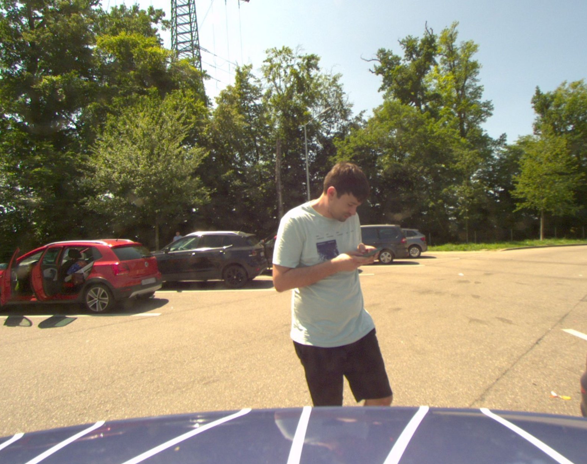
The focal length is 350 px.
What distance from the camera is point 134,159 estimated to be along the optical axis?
54.7 feet

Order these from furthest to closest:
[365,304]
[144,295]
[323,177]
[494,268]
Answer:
1. [323,177]
2. [494,268]
3. [144,295]
4. [365,304]

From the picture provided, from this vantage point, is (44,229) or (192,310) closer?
(192,310)

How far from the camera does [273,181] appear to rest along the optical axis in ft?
84.9

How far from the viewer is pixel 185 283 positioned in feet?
31.8

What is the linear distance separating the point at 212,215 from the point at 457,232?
2270cm

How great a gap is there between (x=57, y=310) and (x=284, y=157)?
83.0 ft

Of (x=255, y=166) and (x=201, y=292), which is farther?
(x=255, y=166)

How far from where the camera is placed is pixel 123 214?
17813 millimetres

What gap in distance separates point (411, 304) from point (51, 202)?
68.5ft

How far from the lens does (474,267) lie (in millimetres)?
13320

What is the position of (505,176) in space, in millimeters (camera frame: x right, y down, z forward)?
(20828, -5441, 32785)

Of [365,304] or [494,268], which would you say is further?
[494,268]

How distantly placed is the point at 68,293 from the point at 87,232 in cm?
1526

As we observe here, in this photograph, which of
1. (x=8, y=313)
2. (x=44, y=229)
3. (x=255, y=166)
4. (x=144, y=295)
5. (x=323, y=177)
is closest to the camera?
(x=144, y=295)

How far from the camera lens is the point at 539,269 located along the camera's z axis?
12.1 m

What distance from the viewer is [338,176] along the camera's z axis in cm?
2619

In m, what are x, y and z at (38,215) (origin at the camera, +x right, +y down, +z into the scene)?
(-14.31, -0.90, 20.19)

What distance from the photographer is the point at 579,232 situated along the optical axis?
36082mm

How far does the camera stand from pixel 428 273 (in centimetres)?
1219

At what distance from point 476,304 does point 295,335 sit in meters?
6.61

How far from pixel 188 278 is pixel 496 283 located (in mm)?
8637

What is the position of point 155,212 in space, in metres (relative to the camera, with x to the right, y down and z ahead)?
(-6.85, -0.96, 17.69)
